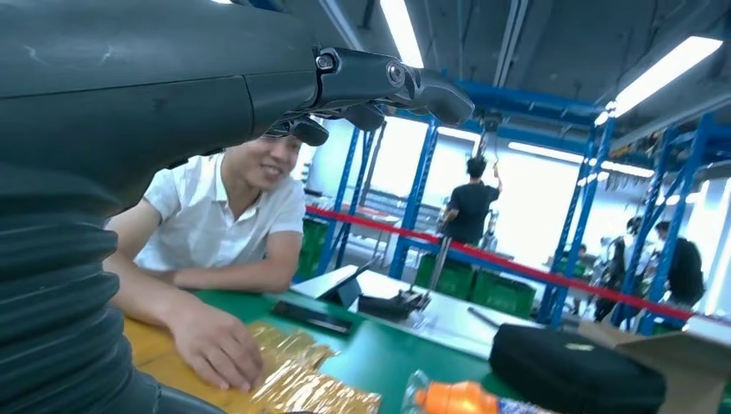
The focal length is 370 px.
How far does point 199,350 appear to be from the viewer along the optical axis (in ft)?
1.430

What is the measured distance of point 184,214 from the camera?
752mm

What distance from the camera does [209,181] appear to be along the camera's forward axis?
761 mm

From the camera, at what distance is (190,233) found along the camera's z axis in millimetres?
763

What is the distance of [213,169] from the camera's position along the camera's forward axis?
767 millimetres

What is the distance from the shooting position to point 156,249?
0.769 m

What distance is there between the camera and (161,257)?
772mm
